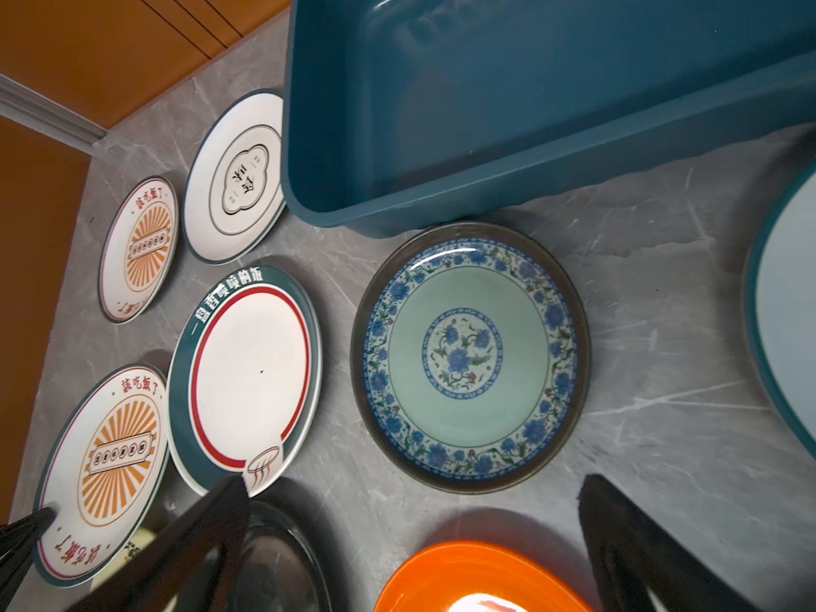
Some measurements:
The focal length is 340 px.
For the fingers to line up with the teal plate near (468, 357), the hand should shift 3.8cm to the right.
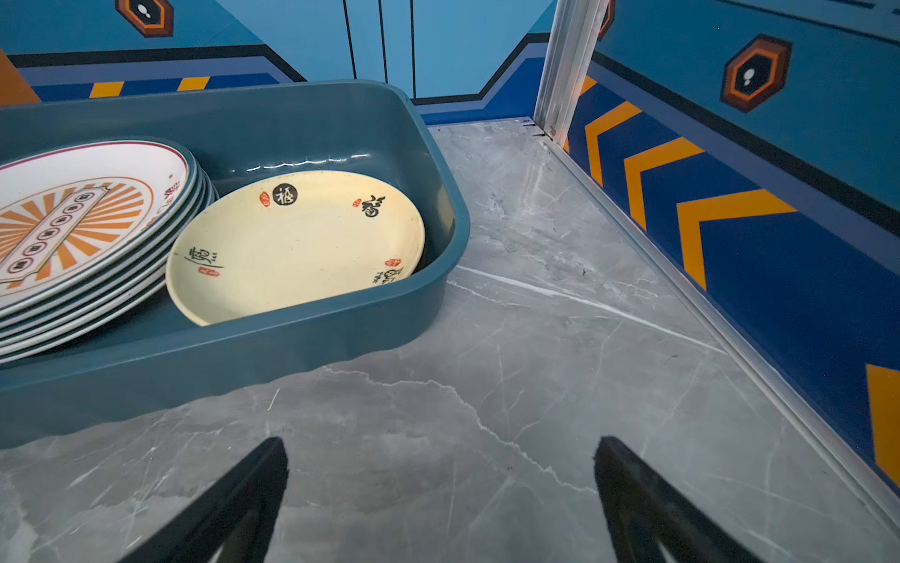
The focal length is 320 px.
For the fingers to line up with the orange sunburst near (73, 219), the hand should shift 24.0cm to the left.
